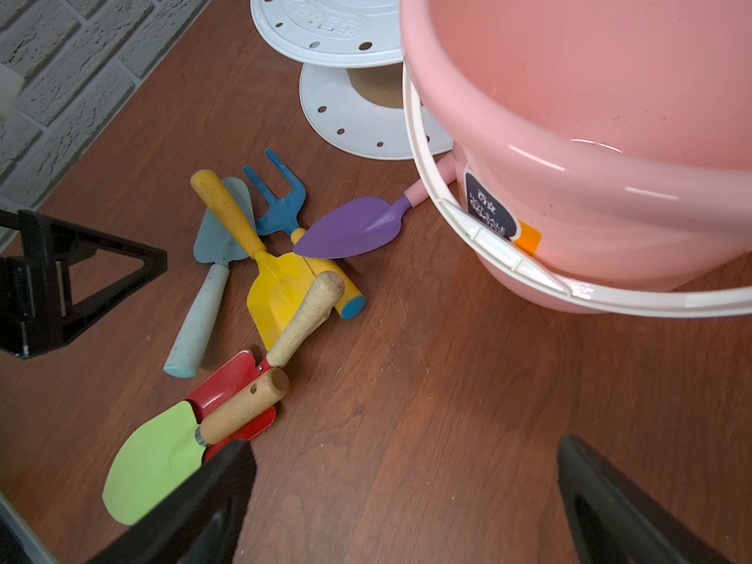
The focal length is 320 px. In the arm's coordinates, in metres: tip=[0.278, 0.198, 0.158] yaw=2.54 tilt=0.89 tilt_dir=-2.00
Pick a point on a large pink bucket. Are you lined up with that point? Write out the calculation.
Large pink bucket: at (654, 210)
Spot straight below the gripper: (449, 437)
Offset right in the image ≈ 0.070 m
Offset up in the image ≈ 0.057 m
Image right, in the arm's axes = (cos(yaw), sin(yaw)) = (cos(2.54), sin(2.54)) = (-0.824, 0.566)
Image up, in the arm's axes = (-sin(yaw), cos(yaw)) = (-0.566, -0.824)
Move = offset right × image right + offset up × image up = 0.070 × (-0.824, 0.566) + 0.057 × (-0.566, -0.824) = (-0.090, -0.007) m
Goal = tip + move = (0.278, 0.198) + (-0.090, -0.007) = (0.188, 0.191) m
Distance to move = √((-0.090)² + (-0.007)²) = 0.090 m
Lined up (within 0.02 m)? 0.090 ≥ 0.02, so no
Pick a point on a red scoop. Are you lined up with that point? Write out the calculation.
Red scoop: at (224, 387)
Spot straight below the gripper: (449, 437)
Offset right in the image ≈ -0.188 m
Offset up in the image ≈ 0.034 m
Image right, in the arm's axes = (cos(yaw), sin(yaw)) = (cos(2.54), sin(2.54)) = (-0.824, 0.566)
Image up, in the arm's axes = (-sin(yaw), cos(yaw)) = (-0.566, -0.824)
Move = offset right × image right + offset up × image up = -0.188 × (-0.824, 0.566) + 0.034 × (-0.566, -0.824) = (0.136, -0.134) m
Goal = tip + move = (0.278, 0.198) + (0.136, -0.134) = (0.414, 0.064) m
Distance to move = √(0.136² + (-0.134)²) = 0.191 m
Lined up (within 0.02 m)? 0.191 ≥ 0.02, so no
